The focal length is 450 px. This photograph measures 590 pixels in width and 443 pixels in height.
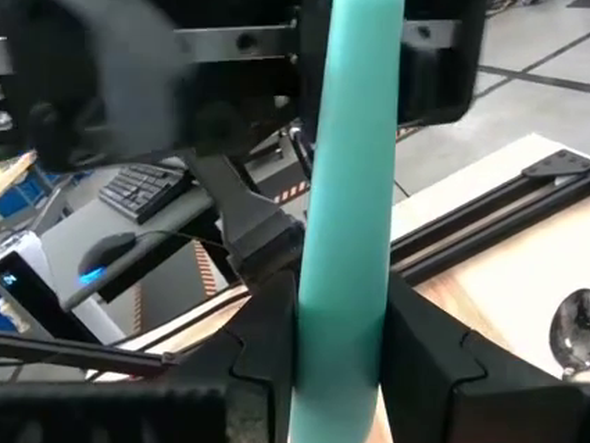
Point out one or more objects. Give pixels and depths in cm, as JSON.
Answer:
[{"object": "held spoon", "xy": [347, 172], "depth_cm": 8.3}]

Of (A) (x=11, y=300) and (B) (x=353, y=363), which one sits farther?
(A) (x=11, y=300)

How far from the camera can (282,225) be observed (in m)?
0.47

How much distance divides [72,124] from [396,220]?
0.57m

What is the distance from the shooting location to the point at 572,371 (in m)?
0.36

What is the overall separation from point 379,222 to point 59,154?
0.09m

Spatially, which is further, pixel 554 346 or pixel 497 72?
pixel 497 72

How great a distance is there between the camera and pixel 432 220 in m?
0.61

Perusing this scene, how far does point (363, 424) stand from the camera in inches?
3.58

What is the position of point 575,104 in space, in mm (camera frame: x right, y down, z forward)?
(1425, -592, 2272)

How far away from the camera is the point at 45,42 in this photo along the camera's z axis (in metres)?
0.11

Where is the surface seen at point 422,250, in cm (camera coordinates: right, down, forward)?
(15.8, 3.6, 55.7)

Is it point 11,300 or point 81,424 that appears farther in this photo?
point 11,300

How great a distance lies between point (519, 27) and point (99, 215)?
11.918ft

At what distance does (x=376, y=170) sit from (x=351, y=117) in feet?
0.04

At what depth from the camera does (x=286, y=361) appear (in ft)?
0.25

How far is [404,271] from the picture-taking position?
53.8cm

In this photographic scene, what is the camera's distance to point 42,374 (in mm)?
566
